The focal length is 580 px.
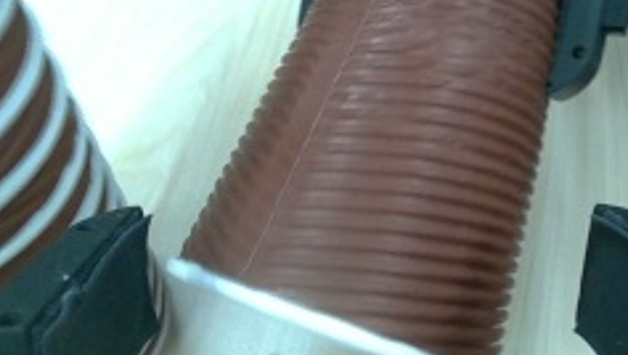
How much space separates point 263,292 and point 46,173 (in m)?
0.070

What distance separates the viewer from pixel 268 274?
0.106 m

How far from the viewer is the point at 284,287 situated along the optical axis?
0.105 meters

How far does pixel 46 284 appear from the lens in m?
0.072

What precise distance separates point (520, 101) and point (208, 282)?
77 millimetres

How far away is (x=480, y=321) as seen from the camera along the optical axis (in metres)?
0.112

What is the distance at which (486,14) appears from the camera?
0.413ft

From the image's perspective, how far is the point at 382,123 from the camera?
0.115 m

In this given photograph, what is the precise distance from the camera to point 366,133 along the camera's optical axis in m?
0.115

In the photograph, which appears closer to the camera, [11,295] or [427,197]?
[11,295]

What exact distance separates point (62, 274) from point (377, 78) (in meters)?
0.073

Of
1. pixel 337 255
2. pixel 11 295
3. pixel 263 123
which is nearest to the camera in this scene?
pixel 11 295

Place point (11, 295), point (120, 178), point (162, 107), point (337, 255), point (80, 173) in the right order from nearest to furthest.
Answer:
point (11, 295), point (337, 255), point (80, 173), point (120, 178), point (162, 107)

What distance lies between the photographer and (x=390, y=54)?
12.2cm

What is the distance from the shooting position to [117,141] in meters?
0.294

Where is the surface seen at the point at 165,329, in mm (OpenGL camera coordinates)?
(-58, -60, -222)

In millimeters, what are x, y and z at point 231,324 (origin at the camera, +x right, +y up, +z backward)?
(-33, -59, -227)

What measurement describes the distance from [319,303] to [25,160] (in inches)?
3.08

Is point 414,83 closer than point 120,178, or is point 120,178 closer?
point 414,83

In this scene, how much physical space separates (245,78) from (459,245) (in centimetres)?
23.3

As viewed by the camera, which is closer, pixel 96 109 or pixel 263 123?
pixel 263 123

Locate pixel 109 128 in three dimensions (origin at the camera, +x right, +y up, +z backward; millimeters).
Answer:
(-107, 26, -301)

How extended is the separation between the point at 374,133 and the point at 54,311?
0.224ft
